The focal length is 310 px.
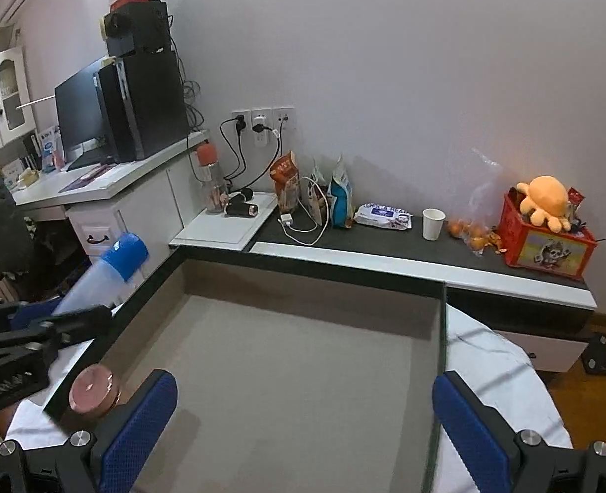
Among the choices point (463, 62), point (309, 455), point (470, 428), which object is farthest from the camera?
point (463, 62)

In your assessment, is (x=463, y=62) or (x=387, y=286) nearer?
(x=387, y=286)

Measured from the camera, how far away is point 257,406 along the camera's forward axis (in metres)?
0.217

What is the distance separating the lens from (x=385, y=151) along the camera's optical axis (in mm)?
985

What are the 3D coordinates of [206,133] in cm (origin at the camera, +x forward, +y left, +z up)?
(112.7, 38.2, 45.9)

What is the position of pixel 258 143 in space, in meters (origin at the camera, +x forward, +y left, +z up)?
(1.093, 0.163, 0.388)

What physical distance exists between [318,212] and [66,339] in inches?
37.15

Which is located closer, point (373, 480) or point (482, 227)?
point (373, 480)

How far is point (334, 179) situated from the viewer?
940 mm

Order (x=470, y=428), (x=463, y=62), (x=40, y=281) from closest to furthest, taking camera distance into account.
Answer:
(x=470, y=428), (x=463, y=62), (x=40, y=281)

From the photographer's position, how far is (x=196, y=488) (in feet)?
0.516

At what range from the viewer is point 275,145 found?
3.557 ft

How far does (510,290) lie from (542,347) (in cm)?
28.4

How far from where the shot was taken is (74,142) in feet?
3.754

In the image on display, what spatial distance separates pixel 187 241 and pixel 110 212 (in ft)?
0.964

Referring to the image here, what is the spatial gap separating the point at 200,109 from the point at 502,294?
4.083 feet

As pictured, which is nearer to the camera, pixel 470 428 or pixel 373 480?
pixel 470 428

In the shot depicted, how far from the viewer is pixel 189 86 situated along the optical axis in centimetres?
105.2

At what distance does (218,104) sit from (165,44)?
335 mm

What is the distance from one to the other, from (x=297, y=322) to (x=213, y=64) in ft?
3.553

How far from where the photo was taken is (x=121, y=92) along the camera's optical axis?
75.8 cm

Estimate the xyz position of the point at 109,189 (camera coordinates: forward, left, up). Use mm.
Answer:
(724, 537, 177)

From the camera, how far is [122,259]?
0.170m
